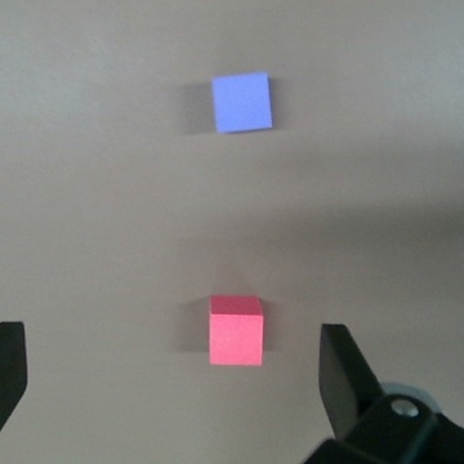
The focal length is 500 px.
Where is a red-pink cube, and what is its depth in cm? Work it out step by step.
Pixel: (237, 330)
Endpoints: (237, 295), (237, 365)
Apparent span = 365 - 295 = 70 px
True span: about 8.1 cm
Distance from the camera = focal length * true span / apparent span = 500 * 8.1 / 70 = 57.9 cm
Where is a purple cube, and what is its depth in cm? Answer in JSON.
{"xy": [241, 101], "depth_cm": 55.2}
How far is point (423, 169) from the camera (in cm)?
62.0
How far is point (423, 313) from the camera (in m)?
0.641
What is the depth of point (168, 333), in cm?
64.2
